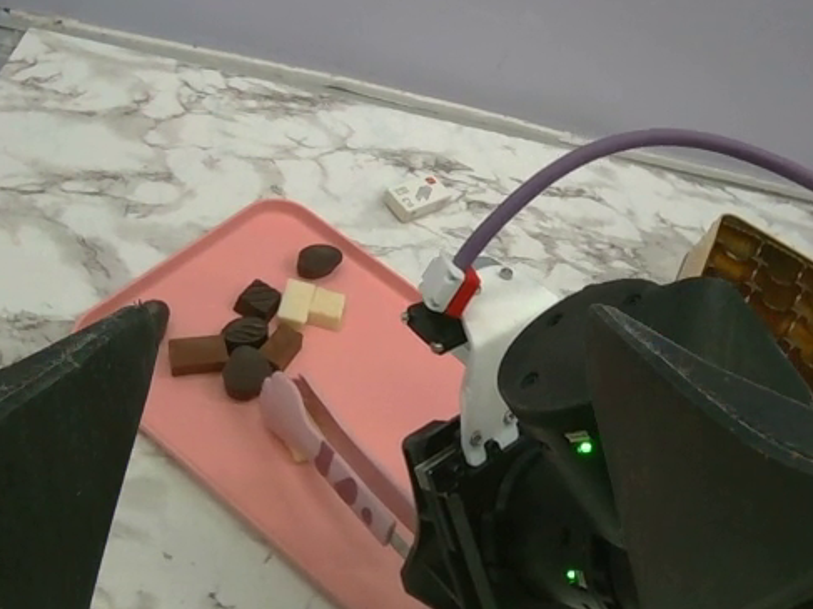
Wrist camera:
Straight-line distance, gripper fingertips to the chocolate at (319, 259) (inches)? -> About 16.1 inches.
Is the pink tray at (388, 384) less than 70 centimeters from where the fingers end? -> Yep.
